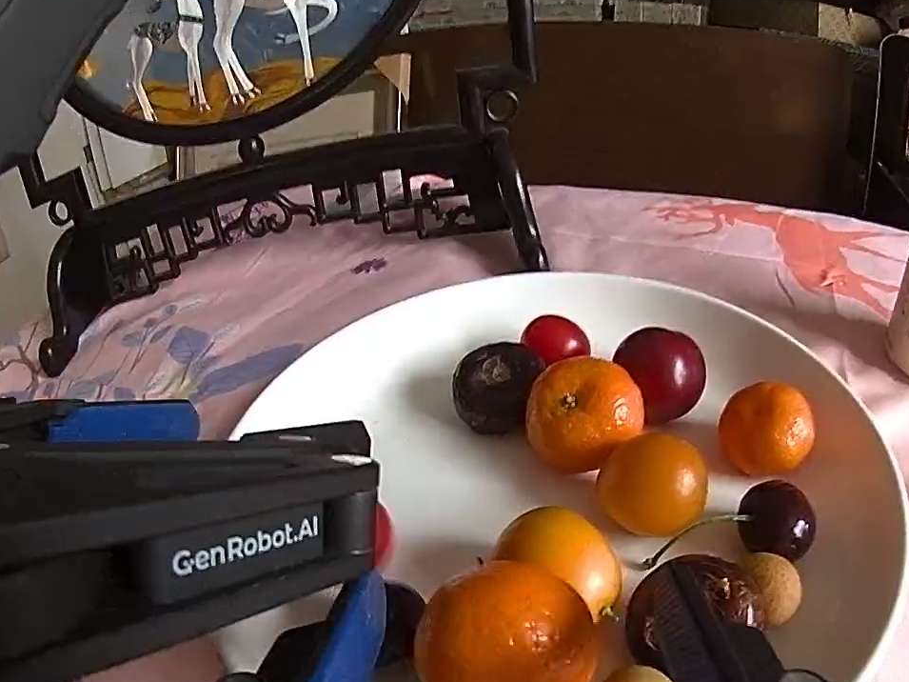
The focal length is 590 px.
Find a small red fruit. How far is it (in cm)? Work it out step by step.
Location: (556, 338)
Opposite edges: (524, 345), (583, 331)
Apparent span = √((583 − 524)² + (345 − 331)²) = 61 px
Real span ≈ 2.7 cm
Depth = focal length × real span / apparent span = 590 × 2.7 / 61 = 26.1 cm
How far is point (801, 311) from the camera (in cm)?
33.2
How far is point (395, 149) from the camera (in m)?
0.364
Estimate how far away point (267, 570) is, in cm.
8.0
